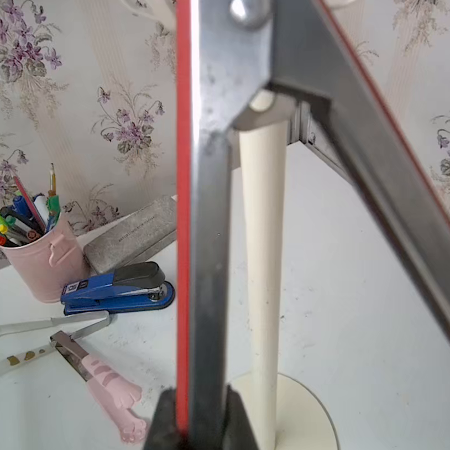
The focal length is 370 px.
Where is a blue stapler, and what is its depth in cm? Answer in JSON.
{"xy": [132, 289], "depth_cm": 50.1}
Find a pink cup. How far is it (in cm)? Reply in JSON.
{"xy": [48, 261], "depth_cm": 49.8}
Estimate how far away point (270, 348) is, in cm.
24.5
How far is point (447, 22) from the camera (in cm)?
43.3
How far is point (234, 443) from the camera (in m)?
0.077
